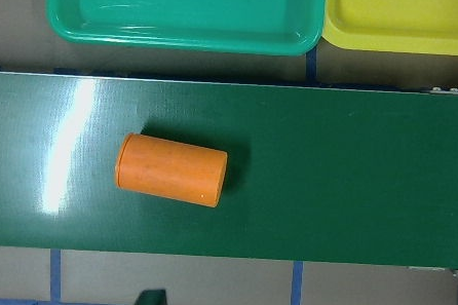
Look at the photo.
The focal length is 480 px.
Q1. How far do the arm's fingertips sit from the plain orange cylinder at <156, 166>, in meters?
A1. 0.240 meters.

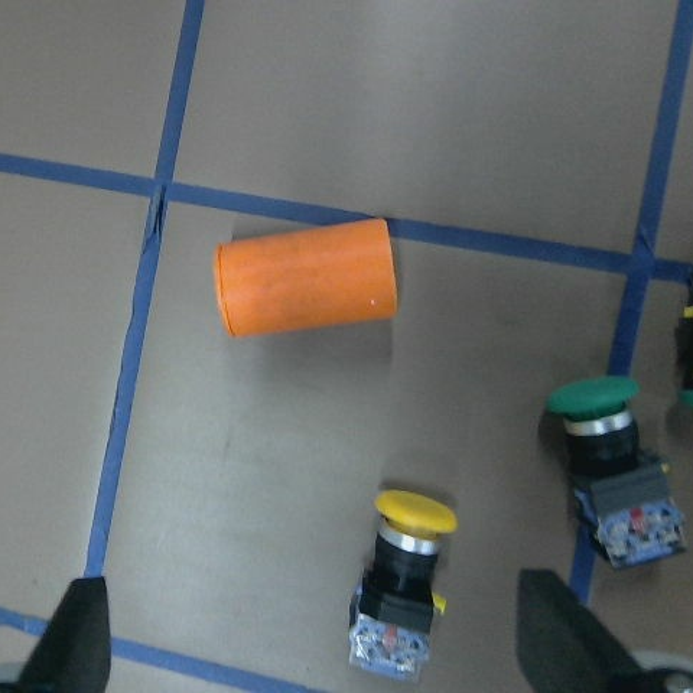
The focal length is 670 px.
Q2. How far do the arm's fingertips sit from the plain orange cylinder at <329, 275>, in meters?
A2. 0.163 meters.

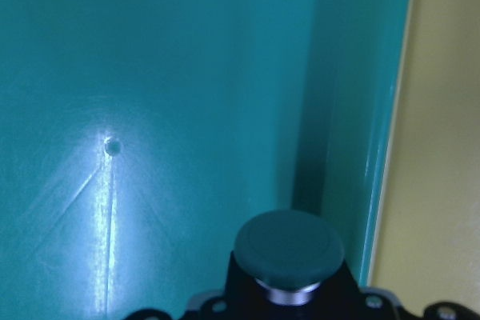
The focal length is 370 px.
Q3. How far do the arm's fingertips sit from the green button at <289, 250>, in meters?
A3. 0.034 meters.

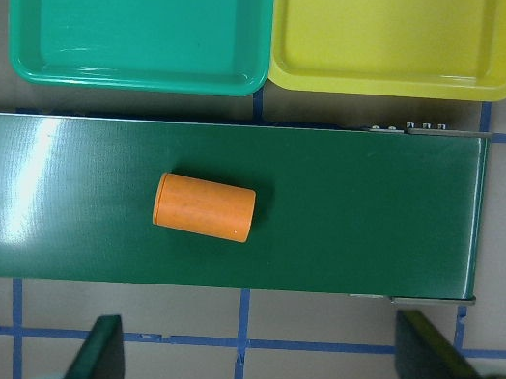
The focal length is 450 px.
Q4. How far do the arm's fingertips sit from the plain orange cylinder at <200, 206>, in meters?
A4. 0.216 meters.

